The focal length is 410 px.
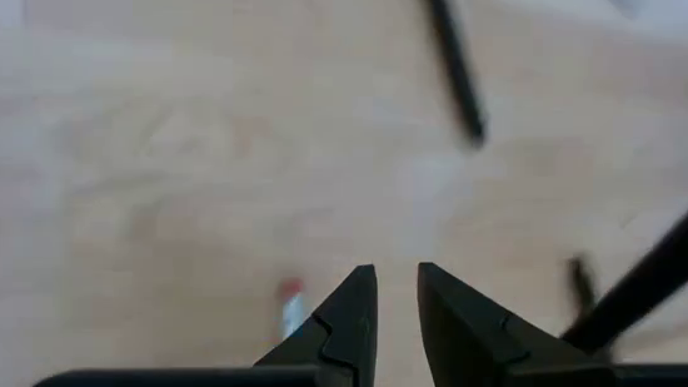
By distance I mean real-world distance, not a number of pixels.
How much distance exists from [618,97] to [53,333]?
0.963ft

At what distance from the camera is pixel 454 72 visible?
18.8 centimetres

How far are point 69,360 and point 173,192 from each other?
57mm

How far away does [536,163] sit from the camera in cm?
20.3

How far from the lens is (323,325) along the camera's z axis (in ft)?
0.231

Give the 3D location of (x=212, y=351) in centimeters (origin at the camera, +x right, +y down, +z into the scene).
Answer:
(-4.3, 5.2, 13.3)

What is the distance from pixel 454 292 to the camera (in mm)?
84

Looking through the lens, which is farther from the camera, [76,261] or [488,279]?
[488,279]

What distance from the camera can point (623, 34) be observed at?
0.249m

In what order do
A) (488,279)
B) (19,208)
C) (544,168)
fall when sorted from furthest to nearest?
(544,168) > (488,279) > (19,208)

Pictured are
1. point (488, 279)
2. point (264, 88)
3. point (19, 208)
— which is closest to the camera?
point (19, 208)

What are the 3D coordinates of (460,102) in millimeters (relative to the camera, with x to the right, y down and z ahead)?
(54, -42, 188)

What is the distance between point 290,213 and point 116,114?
0.214 feet

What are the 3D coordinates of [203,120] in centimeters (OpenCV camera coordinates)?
(-4.9, -2.5, 14.3)

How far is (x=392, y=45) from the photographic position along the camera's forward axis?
178 millimetres

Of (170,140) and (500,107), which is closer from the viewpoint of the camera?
(170,140)

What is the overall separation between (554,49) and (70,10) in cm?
22.3

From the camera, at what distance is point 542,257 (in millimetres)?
195

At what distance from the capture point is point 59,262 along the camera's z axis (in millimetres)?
121

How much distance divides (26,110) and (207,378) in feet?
0.421

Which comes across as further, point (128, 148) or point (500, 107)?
point (500, 107)

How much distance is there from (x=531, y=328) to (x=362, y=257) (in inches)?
3.74

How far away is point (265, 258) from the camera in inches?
5.67
